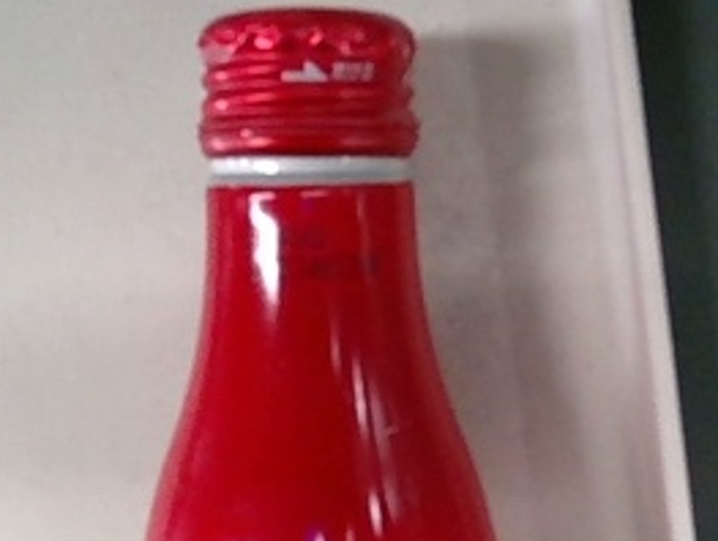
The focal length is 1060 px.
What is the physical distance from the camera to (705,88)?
16.6 cm

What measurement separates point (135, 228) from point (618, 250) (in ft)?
0.28

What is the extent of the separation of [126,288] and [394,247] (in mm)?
69

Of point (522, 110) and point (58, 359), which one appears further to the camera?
point (58, 359)

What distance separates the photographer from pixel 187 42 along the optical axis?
187 millimetres

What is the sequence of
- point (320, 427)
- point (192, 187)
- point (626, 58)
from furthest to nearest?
1. point (192, 187)
2. point (626, 58)
3. point (320, 427)

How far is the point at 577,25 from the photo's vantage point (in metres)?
0.17

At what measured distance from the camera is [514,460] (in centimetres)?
17.7

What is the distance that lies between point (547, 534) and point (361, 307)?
6.3 cm

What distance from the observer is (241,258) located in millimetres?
141

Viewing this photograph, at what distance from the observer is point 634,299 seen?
0.556ft

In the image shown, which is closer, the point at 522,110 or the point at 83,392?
the point at 522,110

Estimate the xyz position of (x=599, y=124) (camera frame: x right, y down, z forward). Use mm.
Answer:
(38, -23, 170)

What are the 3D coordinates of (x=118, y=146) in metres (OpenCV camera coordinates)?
(-0.043, -0.022, 0.192)

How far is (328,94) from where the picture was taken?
0.14 m

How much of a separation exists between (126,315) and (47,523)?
0.149 feet

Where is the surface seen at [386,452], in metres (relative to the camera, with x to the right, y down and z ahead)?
(0.004, 0.024, 0.137)

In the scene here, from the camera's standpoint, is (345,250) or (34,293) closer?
(345,250)

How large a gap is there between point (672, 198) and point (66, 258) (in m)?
0.11

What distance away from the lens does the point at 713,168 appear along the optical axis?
0.545 ft

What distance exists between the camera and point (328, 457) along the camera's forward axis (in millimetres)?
135

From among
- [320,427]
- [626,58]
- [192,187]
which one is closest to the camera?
[320,427]
